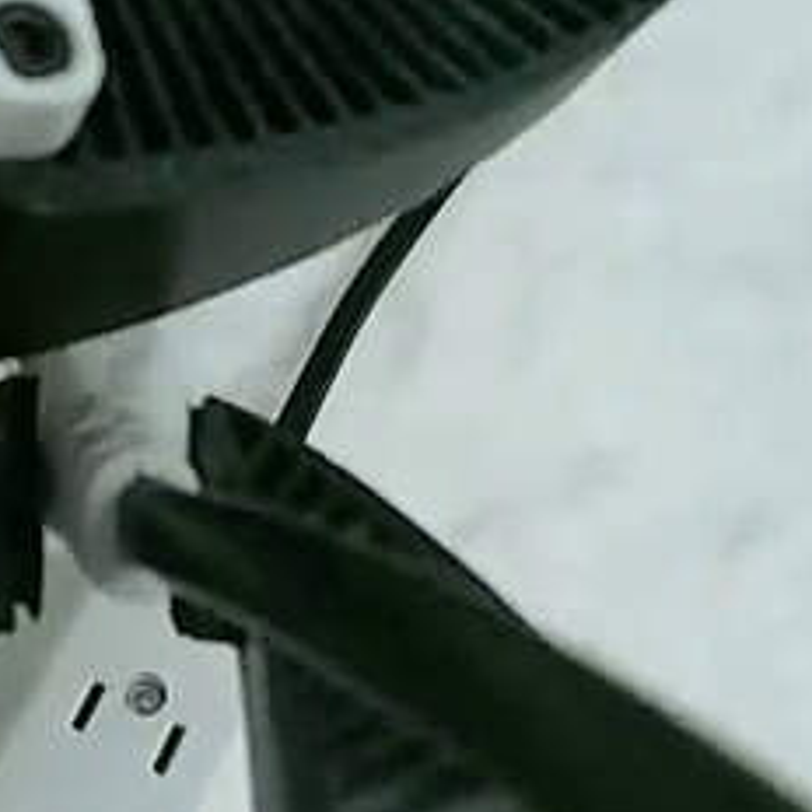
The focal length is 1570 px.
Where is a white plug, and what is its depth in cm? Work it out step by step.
Position in the image: (99, 778)
Edges: (26, 711), (202, 797)
Apparent size = √((202 − 26)² + (797 − 711)²) = 196 px
True size ≈ 2.7 cm
Distance from the camera = focal length × true size ÷ apparent size = 1570 × 2.7 ÷ 196 = 21.6 cm
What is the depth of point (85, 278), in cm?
9.9
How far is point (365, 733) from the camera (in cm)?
9.3
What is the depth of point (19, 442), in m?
0.128
